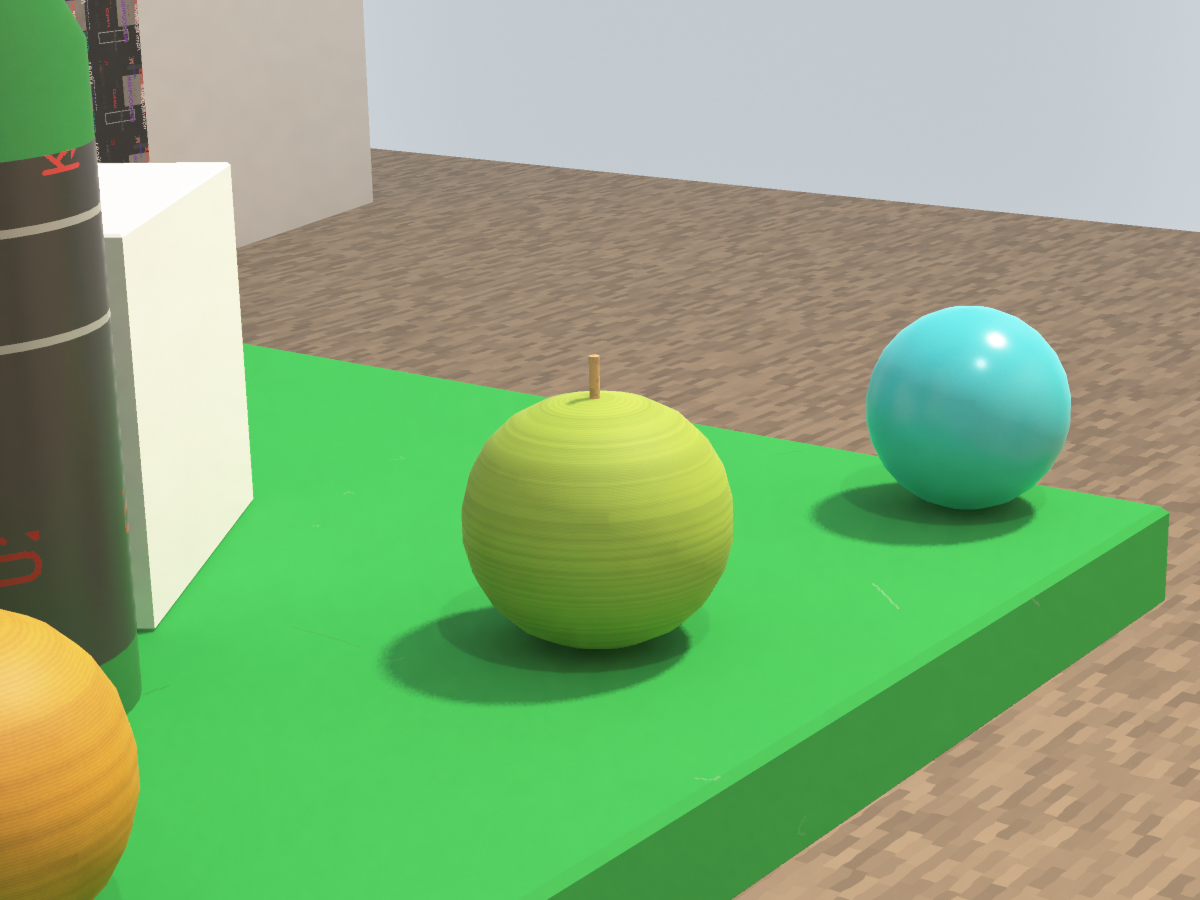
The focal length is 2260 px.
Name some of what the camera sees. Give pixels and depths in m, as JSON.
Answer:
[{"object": "ball", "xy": [968, 407], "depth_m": 0.605}]

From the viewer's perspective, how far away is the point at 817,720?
0.497 meters

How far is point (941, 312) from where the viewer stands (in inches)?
24.62

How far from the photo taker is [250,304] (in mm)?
4494

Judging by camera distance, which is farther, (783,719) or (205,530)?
(205,530)

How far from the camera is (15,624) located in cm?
39.5

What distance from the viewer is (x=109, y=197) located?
579mm

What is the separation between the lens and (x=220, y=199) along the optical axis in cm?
62.1

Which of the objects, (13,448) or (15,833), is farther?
(13,448)

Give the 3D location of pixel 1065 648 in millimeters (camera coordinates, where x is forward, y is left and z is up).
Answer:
(594, -122, -52)

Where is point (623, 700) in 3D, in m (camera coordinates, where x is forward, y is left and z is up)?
(0.509, -0.005, -0.056)

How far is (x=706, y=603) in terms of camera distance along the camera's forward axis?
1.864 ft

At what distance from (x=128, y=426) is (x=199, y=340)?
6.1 cm

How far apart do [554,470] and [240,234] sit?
4.647 meters

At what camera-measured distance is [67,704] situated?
38.5 centimetres

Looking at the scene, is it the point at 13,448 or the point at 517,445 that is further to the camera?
the point at 517,445

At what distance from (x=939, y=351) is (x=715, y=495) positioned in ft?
0.379

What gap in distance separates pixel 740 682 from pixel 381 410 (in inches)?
10.47
